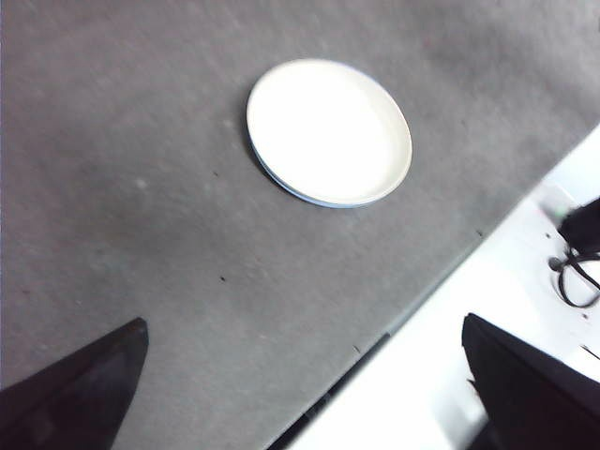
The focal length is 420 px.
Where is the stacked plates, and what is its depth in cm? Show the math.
Location: (328, 131)
Edge pixels: (248, 133), (410, 133)
Size in the image = 410 - 248 = 162 px
Physical size ~ 20.1 cm
Depth = focal length * physical size / size in the image = 420 * 20.1 / 162 = 52.1 cm
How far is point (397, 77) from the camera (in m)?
0.599
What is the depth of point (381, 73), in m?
0.595
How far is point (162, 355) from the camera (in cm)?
40.8
